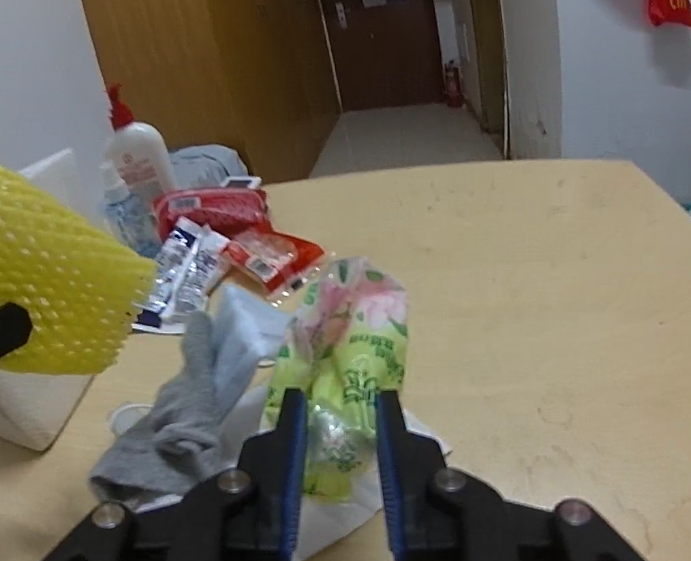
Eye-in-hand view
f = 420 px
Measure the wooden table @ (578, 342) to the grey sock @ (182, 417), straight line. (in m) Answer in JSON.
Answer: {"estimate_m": 0.238}
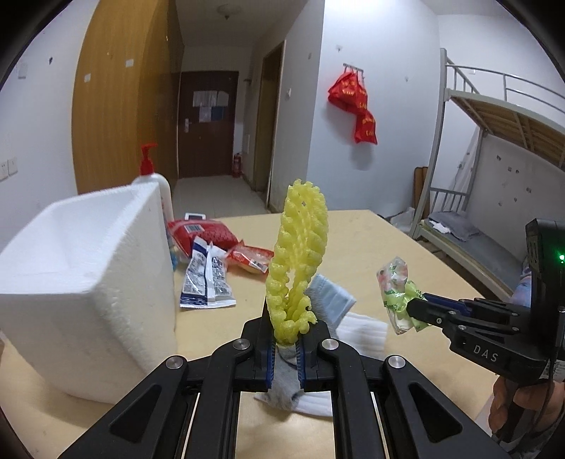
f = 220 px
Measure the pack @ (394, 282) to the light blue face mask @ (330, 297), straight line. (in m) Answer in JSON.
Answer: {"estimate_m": 0.066}
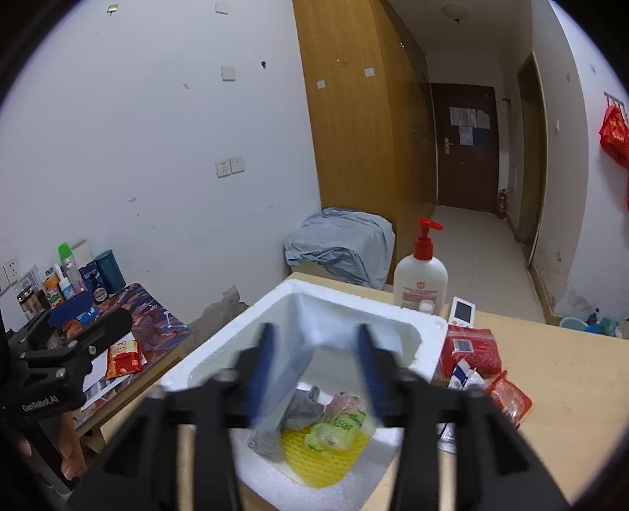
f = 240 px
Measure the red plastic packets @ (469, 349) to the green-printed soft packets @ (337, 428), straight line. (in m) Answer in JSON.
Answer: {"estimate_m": 0.197}
